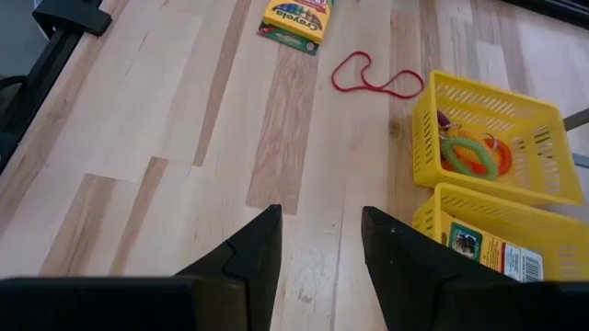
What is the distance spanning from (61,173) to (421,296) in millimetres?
275

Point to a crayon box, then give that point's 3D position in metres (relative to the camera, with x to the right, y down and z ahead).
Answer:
(294,18), at (0.000, -0.169, 0.340)

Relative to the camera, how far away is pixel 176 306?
0.036 m

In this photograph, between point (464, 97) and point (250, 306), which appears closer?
point (250, 306)

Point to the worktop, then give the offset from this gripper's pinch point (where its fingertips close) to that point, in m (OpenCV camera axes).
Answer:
[166, 138], offset (-0.125, -0.044, 0.156)

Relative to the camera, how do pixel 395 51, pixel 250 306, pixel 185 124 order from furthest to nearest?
pixel 395 51, pixel 185 124, pixel 250 306

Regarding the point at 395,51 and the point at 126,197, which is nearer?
the point at 126,197

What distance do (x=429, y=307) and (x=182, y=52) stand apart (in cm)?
31.4

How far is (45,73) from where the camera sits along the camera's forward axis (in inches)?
10.33

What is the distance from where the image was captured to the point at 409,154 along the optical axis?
319 millimetres

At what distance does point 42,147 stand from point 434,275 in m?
0.296

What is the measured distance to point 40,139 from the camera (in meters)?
0.241

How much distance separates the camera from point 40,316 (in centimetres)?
3.6

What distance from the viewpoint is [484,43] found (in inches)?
16.50

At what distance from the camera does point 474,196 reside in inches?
9.72

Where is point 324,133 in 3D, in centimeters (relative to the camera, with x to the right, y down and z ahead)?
(3.0, -3.3, 30.4)

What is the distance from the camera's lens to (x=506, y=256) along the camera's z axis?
269 mm

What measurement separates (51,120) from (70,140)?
0.025 metres

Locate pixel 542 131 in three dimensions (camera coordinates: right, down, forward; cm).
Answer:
(26.7, -3.8, 31.9)
